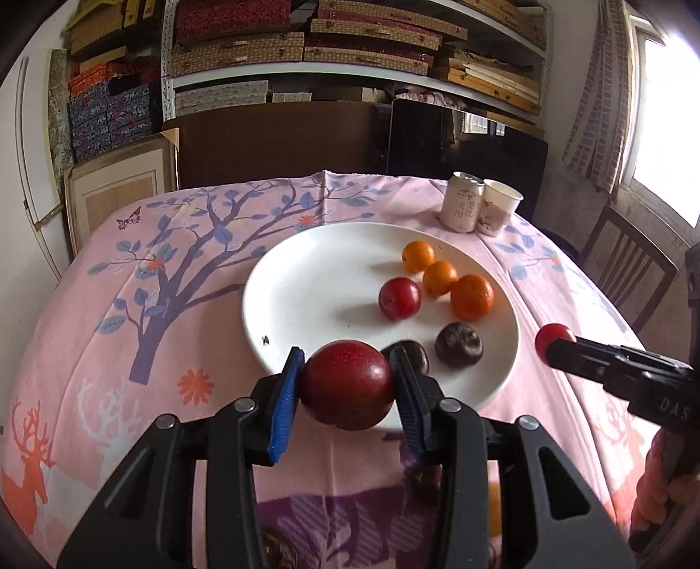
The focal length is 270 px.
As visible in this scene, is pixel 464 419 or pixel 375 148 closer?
pixel 464 419

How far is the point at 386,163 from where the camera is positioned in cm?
107.1

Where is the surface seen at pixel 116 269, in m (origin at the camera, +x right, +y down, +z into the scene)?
(-0.320, -0.026, 0.272)

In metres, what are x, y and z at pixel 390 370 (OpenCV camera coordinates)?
(0.018, 0.034, 0.107)

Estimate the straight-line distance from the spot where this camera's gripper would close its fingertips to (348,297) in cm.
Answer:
14.0

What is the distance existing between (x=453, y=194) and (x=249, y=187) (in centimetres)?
36.5

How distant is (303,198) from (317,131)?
696 millimetres

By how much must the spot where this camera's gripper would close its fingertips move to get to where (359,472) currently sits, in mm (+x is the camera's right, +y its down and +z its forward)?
(9, 89, 20)

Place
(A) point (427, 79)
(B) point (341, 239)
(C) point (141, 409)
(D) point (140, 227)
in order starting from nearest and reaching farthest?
(C) point (141, 409) → (B) point (341, 239) → (D) point (140, 227) → (A) point (427, 79)

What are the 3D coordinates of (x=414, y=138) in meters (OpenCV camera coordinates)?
(0.277, -0.609, 0.949)

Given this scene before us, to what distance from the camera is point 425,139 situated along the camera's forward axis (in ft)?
3.138

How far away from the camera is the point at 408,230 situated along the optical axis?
13.07 inches

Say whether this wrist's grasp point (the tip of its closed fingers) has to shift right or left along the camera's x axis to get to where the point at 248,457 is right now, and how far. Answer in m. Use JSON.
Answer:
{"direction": "left", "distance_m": 0.027}

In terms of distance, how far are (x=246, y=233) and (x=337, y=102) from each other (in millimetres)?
858

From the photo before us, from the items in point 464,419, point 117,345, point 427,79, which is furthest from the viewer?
point 427,79

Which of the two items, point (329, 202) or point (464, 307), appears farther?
point (329, 202)

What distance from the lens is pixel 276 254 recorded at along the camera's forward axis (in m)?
0.269

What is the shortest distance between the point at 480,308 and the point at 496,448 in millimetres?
194

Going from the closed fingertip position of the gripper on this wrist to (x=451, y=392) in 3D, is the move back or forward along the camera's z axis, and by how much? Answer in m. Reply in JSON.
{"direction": "forward", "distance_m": 0.059}

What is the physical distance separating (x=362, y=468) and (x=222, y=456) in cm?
13.4

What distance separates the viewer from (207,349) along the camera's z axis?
21.0 cm

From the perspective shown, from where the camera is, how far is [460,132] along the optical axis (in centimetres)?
95.1

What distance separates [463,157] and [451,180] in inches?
33.29

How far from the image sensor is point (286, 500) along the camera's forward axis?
0.131 m

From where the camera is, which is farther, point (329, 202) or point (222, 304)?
point (329, 202)

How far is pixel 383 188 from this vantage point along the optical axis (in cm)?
50.6

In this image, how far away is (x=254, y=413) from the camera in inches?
2.91
